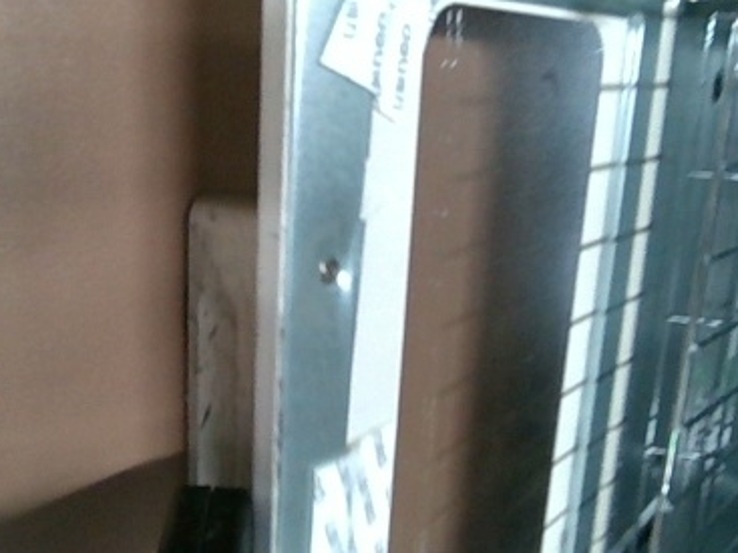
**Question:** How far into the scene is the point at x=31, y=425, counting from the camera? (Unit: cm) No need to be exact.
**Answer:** It's 14 cm away.

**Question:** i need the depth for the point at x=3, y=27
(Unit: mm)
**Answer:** The depth is 121 mm.

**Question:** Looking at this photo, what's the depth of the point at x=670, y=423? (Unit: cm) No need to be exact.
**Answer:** The point at x=670, y=423 sits about 32 cm away.

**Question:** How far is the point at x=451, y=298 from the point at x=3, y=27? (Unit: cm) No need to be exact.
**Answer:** The distance is about 17 cm.

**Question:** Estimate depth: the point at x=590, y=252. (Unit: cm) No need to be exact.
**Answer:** About 25 cm from the camera.

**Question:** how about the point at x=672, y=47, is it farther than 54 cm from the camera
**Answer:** No

